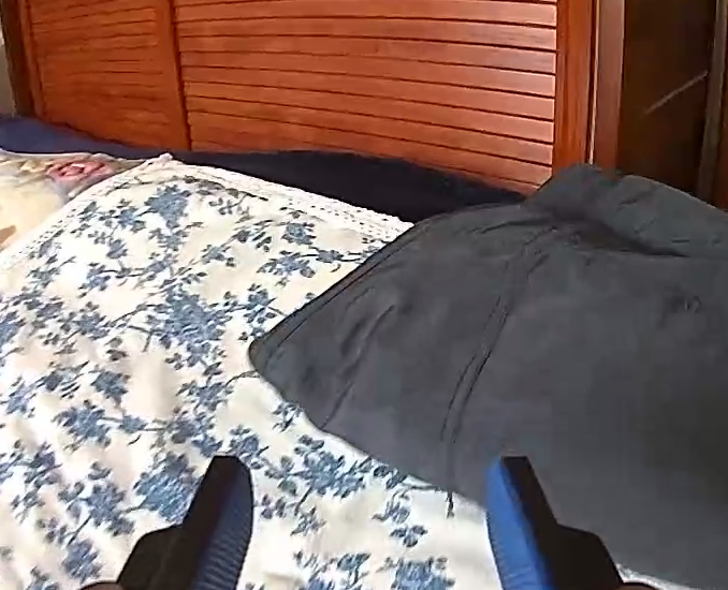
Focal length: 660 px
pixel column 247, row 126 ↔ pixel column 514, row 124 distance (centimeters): 44.1
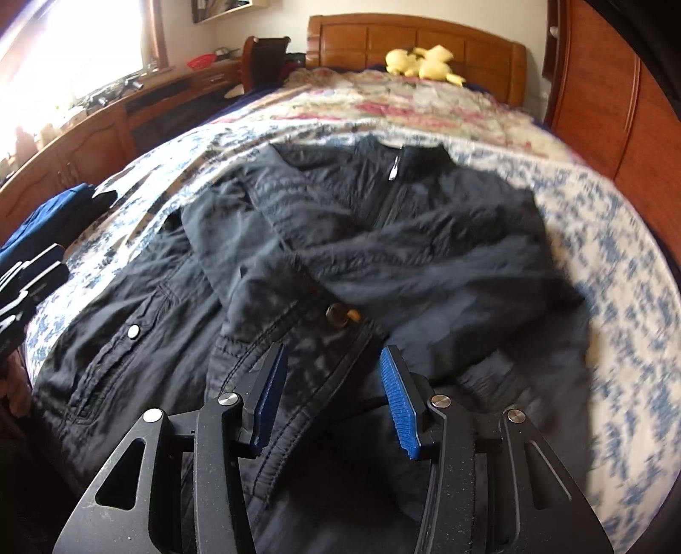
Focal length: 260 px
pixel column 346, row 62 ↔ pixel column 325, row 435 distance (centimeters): 187.3
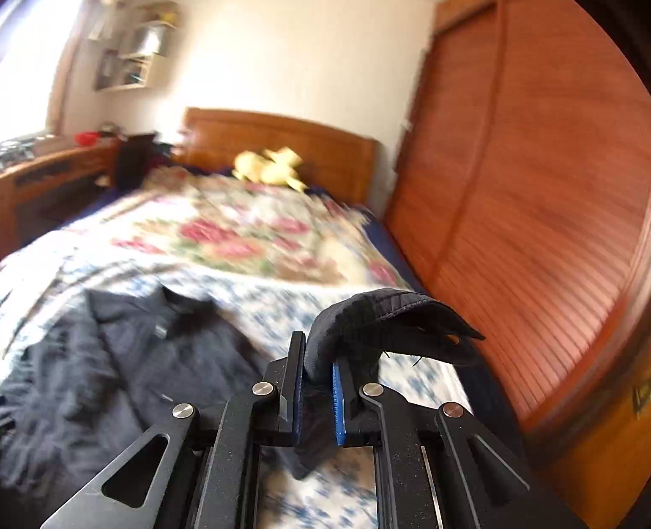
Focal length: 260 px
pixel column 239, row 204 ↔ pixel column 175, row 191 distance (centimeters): 39.6
